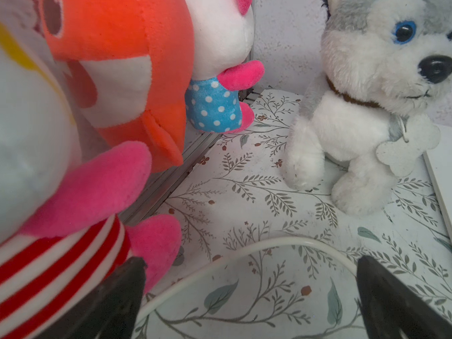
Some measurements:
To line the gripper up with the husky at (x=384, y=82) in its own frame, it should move 8.9 cm right and 5.3 cm up.
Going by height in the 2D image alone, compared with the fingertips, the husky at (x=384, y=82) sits higher.
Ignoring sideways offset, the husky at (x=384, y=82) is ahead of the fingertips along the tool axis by 9.2 cm.
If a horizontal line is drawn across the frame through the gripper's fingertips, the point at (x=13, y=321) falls below it.
